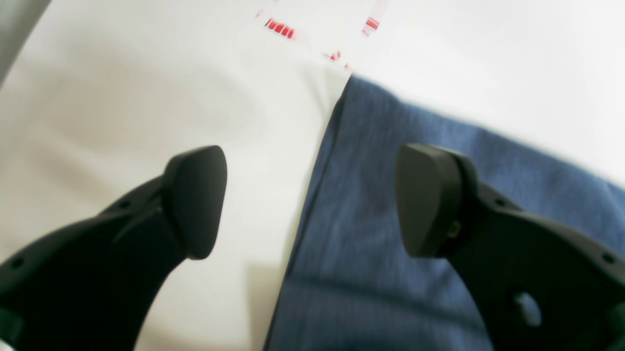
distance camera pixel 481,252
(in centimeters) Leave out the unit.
7.1
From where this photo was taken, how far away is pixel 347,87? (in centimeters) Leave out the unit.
19.5
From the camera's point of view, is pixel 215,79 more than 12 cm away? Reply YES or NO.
YES.
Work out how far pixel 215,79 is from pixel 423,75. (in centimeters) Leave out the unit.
15.5
